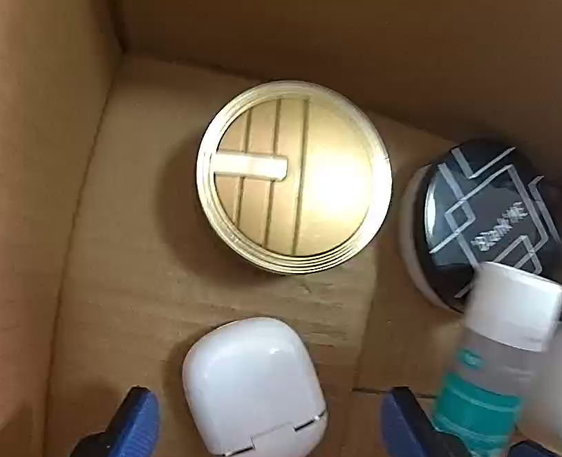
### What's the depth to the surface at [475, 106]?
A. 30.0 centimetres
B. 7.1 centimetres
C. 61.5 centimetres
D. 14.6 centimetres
D. 14.6 centimetres

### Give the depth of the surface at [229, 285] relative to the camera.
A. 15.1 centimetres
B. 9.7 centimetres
A. 15.1 centimetres

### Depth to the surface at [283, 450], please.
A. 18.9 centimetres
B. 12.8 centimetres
B. 12.8 centimetres

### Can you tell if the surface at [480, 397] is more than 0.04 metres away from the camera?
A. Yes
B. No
A. Yes

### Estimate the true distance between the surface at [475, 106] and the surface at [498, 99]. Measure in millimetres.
11 millimetres

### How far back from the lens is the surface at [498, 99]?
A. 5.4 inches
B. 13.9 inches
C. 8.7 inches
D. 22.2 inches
A. 5.4 inches

